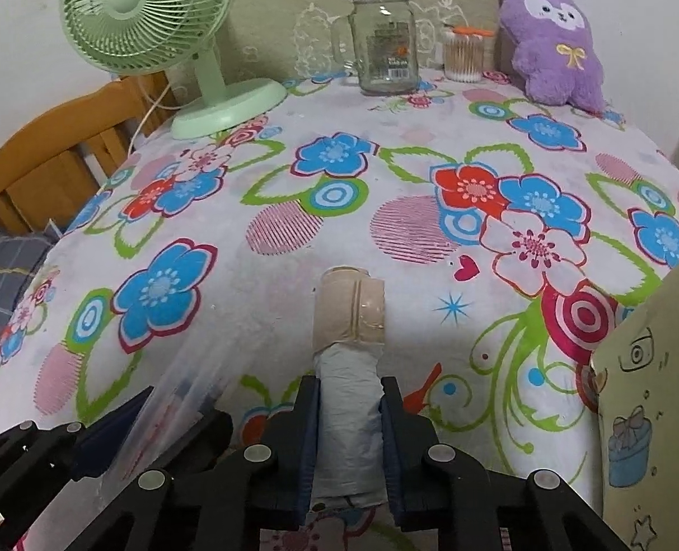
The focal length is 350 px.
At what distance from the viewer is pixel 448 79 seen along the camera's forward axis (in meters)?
0.41

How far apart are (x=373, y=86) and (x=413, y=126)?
11.0cm

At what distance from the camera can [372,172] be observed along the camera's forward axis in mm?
258

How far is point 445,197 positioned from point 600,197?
0.13m

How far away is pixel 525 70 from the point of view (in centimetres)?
33.3

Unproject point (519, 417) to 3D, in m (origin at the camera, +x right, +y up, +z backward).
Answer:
(0.077, -0.059, -0.123)

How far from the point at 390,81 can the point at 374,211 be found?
0.767ft

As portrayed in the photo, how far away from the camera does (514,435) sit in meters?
0.12

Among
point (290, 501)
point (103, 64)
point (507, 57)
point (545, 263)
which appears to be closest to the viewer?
point (290, 501)

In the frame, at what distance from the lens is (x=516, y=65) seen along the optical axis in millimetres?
341

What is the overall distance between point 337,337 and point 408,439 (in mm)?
47

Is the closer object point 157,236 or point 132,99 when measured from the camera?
point 157,236

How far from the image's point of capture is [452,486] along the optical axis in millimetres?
63

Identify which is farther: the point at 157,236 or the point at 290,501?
the point at 157,236

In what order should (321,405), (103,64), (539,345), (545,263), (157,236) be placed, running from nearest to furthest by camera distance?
(321,405) → (539,345) → (545,263) → (157,236) → (103,64)

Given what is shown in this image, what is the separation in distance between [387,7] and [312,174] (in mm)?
234

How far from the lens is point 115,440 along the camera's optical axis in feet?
0.33

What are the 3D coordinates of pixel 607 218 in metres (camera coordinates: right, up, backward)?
(0.193, 0.046, -0.192)

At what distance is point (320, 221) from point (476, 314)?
11.7 cm

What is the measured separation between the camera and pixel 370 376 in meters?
0.11

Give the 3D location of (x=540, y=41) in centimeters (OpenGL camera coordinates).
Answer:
(24.4, 29.7, -30.0)

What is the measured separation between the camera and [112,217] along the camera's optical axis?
298 mm

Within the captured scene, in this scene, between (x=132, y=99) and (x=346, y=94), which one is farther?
(x=132, y=99)
